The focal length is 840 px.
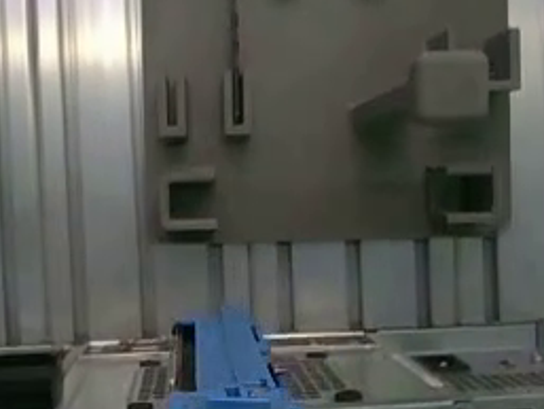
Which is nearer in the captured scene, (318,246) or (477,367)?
(477,367)

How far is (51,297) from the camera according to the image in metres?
0.477

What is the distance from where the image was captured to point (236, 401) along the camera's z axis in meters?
0.138

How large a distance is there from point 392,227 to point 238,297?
0.318 feet

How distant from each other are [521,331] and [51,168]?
0.284 metres

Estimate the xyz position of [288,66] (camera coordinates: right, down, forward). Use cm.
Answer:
(0.9, -7.8, 48.1)

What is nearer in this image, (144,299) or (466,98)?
(466,98)

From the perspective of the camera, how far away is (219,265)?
19.20 inches

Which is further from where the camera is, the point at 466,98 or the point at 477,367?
the point at 477,367

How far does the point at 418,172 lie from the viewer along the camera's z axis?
0.491 metres

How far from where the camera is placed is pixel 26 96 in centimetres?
47.4

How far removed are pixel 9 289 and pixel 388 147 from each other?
0.763ft

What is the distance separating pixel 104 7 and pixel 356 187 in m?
0.178

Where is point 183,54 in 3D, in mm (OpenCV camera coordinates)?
(-51, -85, 475)

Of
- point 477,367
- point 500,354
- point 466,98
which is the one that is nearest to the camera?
point 466,98

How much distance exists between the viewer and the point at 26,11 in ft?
1.560

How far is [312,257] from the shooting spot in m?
0.490

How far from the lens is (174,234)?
480 millimetres

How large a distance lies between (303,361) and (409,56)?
0.185m

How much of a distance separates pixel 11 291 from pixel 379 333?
21.3cm

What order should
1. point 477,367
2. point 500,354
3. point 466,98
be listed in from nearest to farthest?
point 466,98, point 477,367, point 500,354

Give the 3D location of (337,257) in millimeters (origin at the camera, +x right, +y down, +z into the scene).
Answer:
(37, 31, 491)

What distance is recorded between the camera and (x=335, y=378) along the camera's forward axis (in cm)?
37.5
